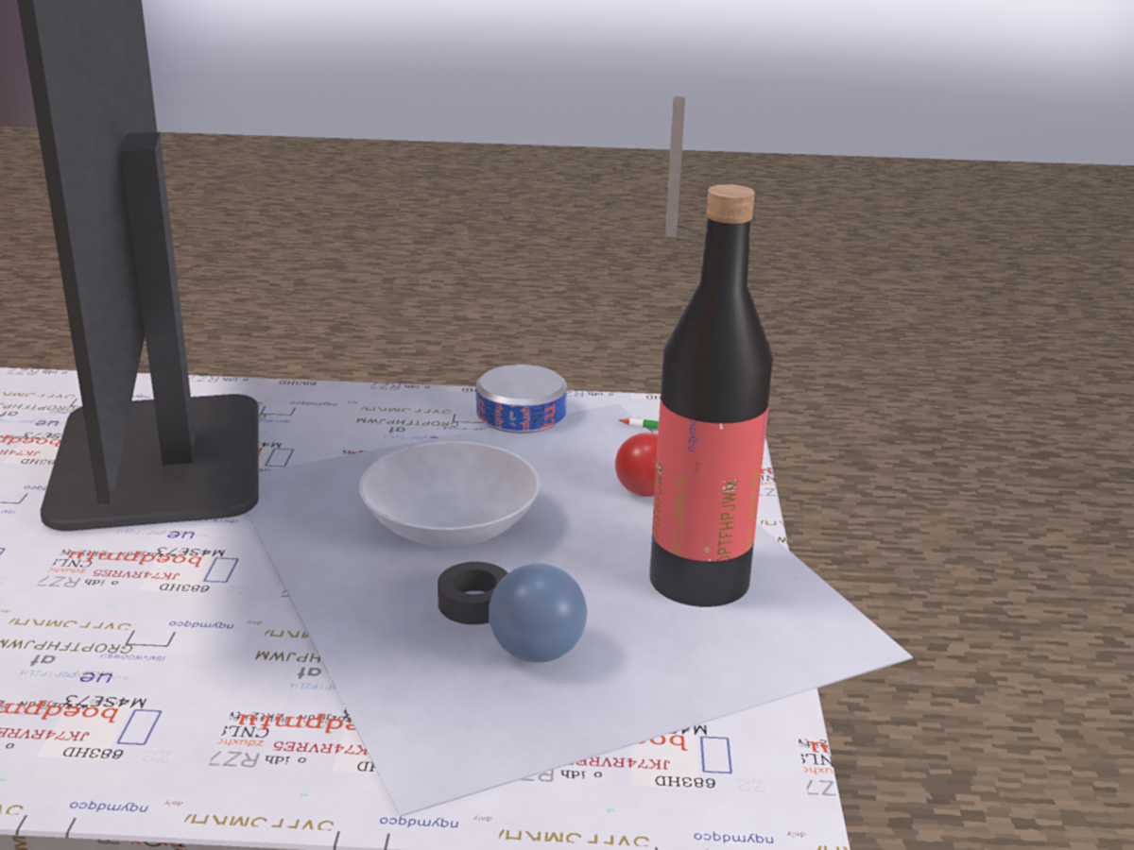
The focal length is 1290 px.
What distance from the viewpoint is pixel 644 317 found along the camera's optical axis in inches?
147.11

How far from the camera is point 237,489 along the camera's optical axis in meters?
1.064

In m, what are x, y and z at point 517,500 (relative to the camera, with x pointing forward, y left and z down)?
(1.047, 0.040, 0.061)

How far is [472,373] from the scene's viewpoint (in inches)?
132.32

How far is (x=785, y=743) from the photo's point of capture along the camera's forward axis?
816 mm

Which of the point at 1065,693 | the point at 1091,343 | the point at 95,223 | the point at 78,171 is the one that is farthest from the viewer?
the point at 1091,343

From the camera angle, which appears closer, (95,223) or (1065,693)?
(95,223)

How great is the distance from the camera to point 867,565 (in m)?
2.579

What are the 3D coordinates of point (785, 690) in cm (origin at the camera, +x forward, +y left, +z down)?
(86.1, -14.6, 17.7)

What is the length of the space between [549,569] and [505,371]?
0.393 meters

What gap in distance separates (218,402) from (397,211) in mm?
3473

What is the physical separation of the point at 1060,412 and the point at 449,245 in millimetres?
2007

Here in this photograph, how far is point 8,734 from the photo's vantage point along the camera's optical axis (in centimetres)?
80.7

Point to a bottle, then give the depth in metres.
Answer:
(713, 422), 0.879 metres

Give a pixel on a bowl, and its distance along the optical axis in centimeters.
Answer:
[450,492], 107.6 centimeters

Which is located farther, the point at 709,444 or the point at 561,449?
the point at 561,449

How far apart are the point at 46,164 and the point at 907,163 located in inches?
196.74

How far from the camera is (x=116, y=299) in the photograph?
90.8 centimetres

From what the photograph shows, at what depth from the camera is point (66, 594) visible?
944 millimetres
